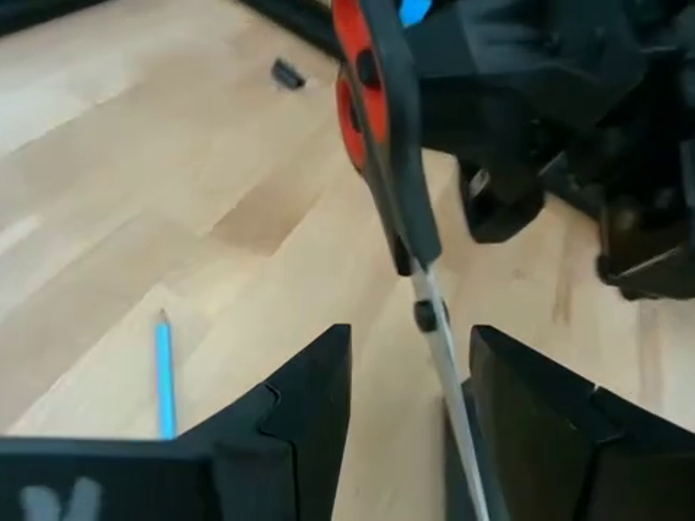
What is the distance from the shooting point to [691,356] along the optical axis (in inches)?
18.19

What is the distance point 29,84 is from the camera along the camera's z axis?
14.43 inches

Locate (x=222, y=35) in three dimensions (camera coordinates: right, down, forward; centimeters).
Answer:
(-13.3, -23.9, 50.0)

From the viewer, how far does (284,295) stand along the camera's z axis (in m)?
0.334

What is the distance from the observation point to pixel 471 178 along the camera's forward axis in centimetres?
25.3

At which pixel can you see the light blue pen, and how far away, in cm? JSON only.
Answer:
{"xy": [161, 379], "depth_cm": 26.8}

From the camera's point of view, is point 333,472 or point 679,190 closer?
point 333,472

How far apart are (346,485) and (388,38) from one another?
0.240 metres

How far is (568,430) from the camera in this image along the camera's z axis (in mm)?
61

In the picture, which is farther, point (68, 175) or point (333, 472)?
point (68, 175)

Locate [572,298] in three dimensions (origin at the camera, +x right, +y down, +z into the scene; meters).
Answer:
(0.217, 0.037, 0.447)

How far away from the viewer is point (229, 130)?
0.416 meters

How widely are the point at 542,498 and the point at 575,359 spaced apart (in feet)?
1.221

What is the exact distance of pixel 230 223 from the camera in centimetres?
35.6

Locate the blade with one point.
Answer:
[458, 410]

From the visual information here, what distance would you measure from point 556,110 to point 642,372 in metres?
0.361

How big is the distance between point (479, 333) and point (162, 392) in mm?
221

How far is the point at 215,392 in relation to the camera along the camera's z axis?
0.906 ft

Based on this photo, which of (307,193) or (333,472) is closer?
(333,472)
